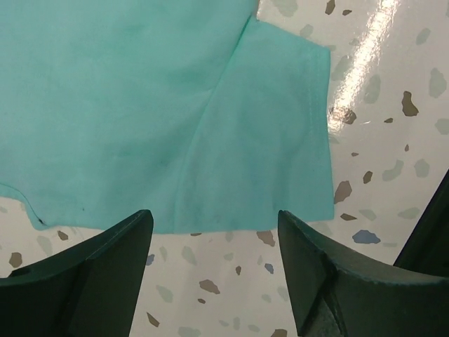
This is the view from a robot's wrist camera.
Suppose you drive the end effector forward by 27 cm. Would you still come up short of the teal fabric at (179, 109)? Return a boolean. false
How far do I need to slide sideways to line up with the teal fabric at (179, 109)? Roughly 3.2 cm left.
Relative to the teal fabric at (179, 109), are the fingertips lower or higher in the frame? In the frame, the fingertips appear lower than the teal fabric at (179, 109).
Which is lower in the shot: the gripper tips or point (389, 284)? In the shot, point (389, 284) appears lower than the gripper tips.
